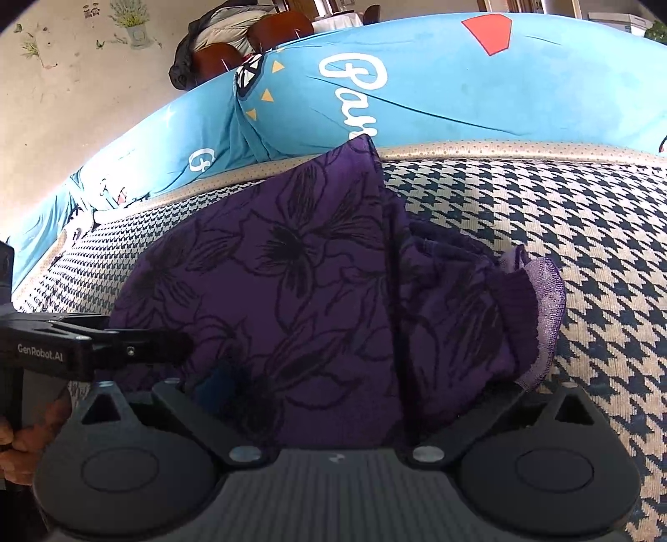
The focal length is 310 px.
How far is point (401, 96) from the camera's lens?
1.000 ft

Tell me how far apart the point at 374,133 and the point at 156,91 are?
1680 millimetres

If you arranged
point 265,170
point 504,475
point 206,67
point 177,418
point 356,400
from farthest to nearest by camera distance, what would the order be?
point 206,67, point 265,170, point 356,400, point 177,418, point 504,475

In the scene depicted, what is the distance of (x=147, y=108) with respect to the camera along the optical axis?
124.5 cm

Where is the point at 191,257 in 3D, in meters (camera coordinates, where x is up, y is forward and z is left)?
(0.023, 0.204, 0.103)

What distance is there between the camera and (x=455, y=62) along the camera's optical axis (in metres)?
0.260

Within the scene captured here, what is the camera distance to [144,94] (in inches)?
47.16

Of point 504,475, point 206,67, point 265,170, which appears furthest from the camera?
point 206,67

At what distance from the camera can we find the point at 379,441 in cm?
10.2

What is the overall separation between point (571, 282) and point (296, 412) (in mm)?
177

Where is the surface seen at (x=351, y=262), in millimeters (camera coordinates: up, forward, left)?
(16, 178, -9)

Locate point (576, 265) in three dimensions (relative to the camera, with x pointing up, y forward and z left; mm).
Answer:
(16, 159, -158)

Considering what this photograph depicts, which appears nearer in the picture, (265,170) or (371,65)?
(371,65)

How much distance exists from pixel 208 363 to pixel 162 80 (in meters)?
1.921

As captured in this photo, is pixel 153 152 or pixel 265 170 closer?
pixel 265 170

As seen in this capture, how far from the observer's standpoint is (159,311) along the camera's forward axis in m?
0.181

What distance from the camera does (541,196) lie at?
0.211 metres

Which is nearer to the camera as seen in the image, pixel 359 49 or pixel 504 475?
pixel 504 475

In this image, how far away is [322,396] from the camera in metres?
0.128

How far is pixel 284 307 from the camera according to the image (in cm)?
16.5

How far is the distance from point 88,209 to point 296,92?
28.98 inches

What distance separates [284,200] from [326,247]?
0.187 ft

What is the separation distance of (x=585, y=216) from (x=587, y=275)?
68 mm
